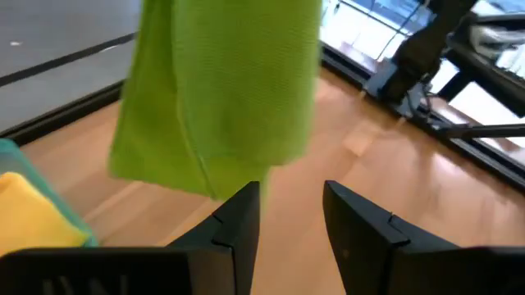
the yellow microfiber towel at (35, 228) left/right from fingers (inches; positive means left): +9
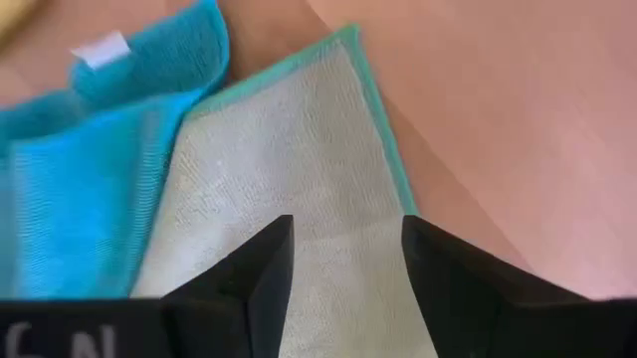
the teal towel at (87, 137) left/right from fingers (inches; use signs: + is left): +5
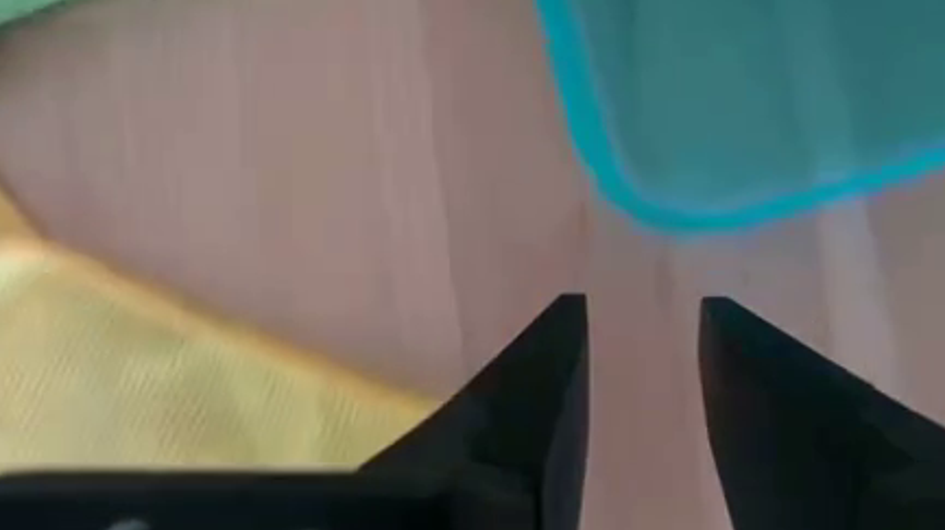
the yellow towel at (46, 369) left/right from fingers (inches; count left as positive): +5
